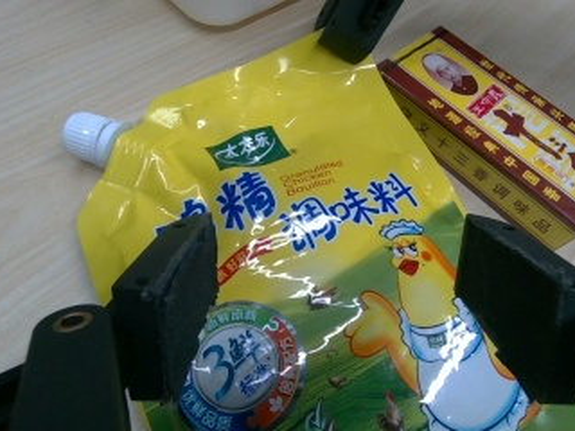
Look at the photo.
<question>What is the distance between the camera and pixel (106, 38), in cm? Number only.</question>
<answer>21.2</answer>
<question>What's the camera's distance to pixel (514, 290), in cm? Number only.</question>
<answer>7.6</answer>
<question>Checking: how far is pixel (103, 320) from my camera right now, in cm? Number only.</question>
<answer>6.4</answer>
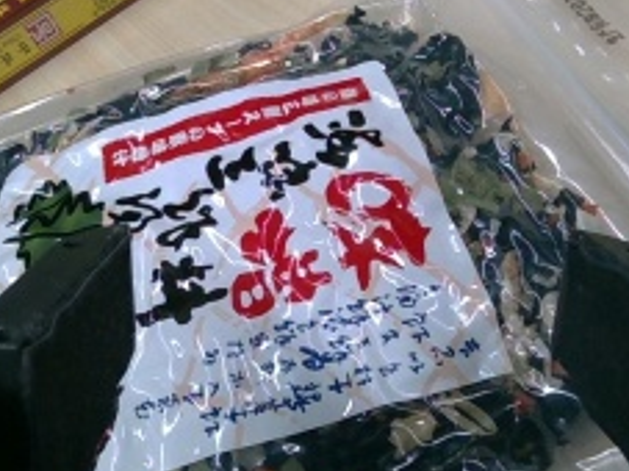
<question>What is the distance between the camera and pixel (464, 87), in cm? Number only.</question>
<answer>16.4</answer>
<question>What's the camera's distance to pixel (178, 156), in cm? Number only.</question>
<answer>16.4</answer>
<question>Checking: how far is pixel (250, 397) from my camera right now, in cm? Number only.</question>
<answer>12.7</answer>
